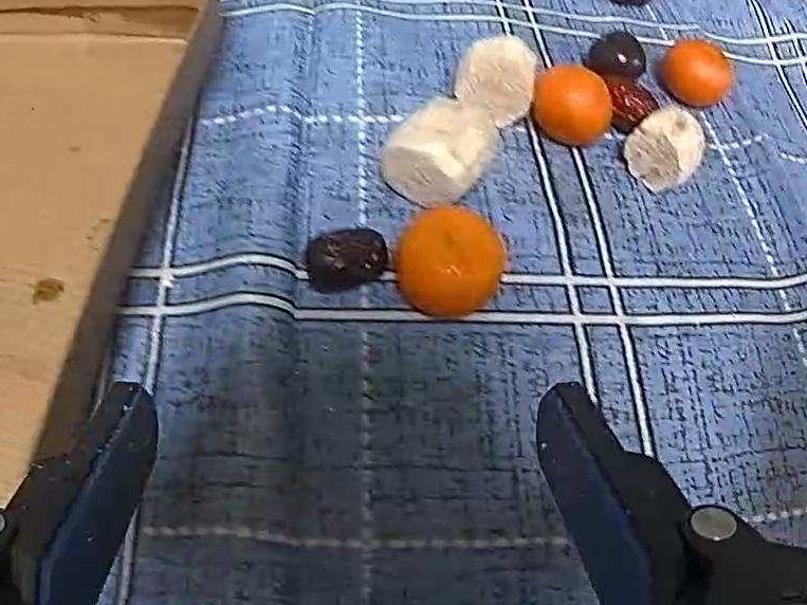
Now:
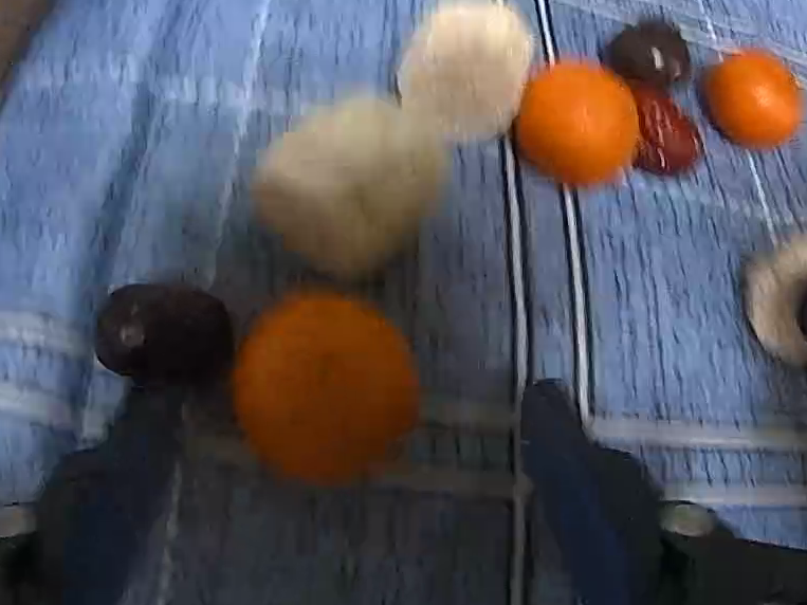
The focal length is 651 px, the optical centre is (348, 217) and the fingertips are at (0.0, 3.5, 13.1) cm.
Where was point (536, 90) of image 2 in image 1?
[542, 89]
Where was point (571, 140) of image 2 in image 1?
[571, 116]
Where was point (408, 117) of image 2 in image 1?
[468, 107]
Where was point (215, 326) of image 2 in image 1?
[378, 245]
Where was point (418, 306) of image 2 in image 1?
[492, 219]
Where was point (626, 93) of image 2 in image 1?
[603, 84]
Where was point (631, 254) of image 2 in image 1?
[623, 179]
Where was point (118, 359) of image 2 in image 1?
[324, 273]
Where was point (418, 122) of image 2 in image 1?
[474, 109]
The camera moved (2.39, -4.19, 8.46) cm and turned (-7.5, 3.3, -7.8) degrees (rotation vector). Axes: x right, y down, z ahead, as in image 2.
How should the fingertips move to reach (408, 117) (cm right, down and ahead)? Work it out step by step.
Match in image 1: (468, 107)
Lens distortion: small
Corrected for the turn = (468, 107) rotated by (7.5, -3.3, 7.8) degrees = (453, 34)
Shift in y = 34 − 117 = -83 px
Pixels from centre = 34 − 217 = -183 px
Depth = (focal length × move down − pixels from centre × move ahead) / shift = (651 × (-4.19) − (-183) × 8.46) / (-83) = (-2727.69 − (-1548.18)) / (-83) = -1179.51 / (-83) = 14.2 cm
Right of the camera = (x − centre x) × depth / focal length = (408 − 348) × 14.2 / 651 = 1.3 cm
Down from the camera = (y − centre y) × depth / focal length = (117 − 217) × 14.2 / 651 = -2.2 cm
Offset = (right, down, depth) − fingertips = (1.3, -2.2, 14.2) − (0.0, 3.5, 13.1) = (1.3, -5.7, 1.1) cm
Between the fingers? no
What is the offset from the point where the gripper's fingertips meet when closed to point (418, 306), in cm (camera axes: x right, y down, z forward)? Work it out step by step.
Match in image 1: (492, 219)
Lens distortion: small
Corrected for the turn = (492, 219) rotated by (7.5, -3.3, 7.8) degrees = (458, 151)
Shift in y = 151 − 306 = -155 px
Pixels from centre = 151 − 217 = -66 px
Depth = (focal length × move down − pixels from centre × move ahead) / shift = (651 × (-4.19) − (-66) × 8.46) / (-155) = (-2727.69 − (-558.36)) / (-155) = -2169.33 / (-155) = 14.0 cm
Right of the camera = (x − centre x) × depth / focal length = (418 − 348) × 14.0 / 651 = 1.5 cm
Down from the camera = (y − centre y) × depth / focal length = (306 − 217) × 14.0 / 651 = 1.9 cm
Offset = (right, down, depth) − fingertips = (1.5, 1.9, 14.0) − (0.0, 3.5, 13.1) = (1.5, -1.6, 0.9) cm
Between the fingers? maybe
